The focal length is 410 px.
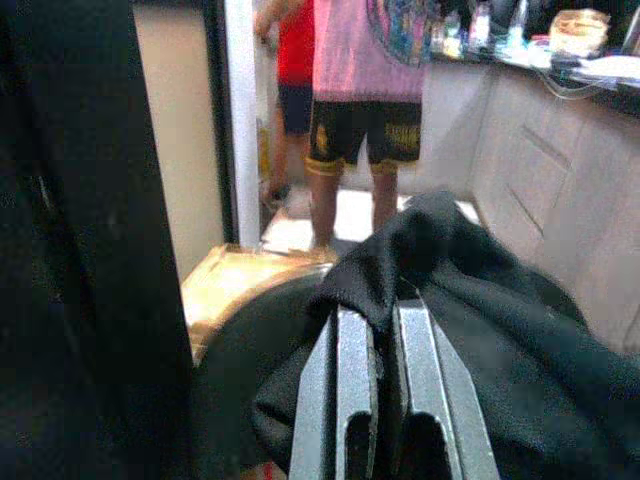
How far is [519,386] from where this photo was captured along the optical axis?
0.094 metres

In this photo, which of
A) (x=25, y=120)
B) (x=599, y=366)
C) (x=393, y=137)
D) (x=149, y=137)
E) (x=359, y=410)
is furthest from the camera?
(x=393, y=137)

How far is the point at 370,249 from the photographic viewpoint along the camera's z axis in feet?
0.347

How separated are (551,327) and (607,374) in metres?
0.015

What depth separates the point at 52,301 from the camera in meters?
0.207

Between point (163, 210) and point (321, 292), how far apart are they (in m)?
0.231

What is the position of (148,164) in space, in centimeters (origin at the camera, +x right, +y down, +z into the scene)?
(-11.6, -4.9, 26.8)

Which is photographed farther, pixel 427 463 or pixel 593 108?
pixel 593 108

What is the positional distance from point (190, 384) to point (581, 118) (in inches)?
45.59

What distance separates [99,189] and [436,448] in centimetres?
22.4

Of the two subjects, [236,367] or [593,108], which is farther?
[593,108]

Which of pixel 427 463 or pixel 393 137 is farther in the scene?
pixel 393 137

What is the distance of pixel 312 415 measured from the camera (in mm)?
70

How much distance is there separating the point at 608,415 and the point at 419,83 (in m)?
1.072

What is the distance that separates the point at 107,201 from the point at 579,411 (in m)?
0.239

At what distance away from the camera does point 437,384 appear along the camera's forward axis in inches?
2.77

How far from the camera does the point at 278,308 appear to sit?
37.8 centimetres

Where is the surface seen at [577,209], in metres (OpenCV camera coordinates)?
(0.662, -0.076, 1.062)

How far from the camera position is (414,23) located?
3.258ft

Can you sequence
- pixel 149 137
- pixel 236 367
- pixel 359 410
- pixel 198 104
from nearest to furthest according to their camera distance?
pixel 359 410 → pixel 149 137 → pixel 236 367 → pixel 198 104

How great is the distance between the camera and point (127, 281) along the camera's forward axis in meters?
0.265

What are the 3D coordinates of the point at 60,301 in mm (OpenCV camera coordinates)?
(-136, 33, 209)

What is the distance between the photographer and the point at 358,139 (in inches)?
44.29
